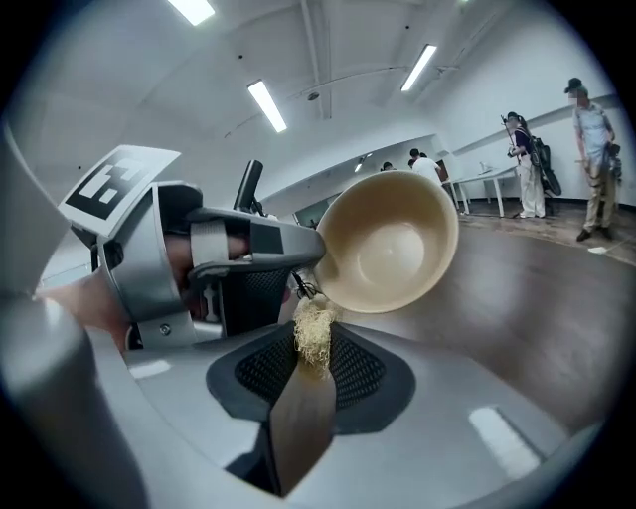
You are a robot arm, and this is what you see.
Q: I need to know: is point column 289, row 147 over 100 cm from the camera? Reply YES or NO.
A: YES.
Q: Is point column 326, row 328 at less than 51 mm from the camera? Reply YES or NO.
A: NO.
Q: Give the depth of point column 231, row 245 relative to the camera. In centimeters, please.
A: Maybe 9.7 cm.
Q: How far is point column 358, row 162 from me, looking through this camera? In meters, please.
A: It's 4.025 m away.
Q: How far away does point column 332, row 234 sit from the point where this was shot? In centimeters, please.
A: The camera is 15.1 cm from point column 332, row 234.
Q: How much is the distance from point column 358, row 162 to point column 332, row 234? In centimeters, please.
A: Roughly 482.8 cm.
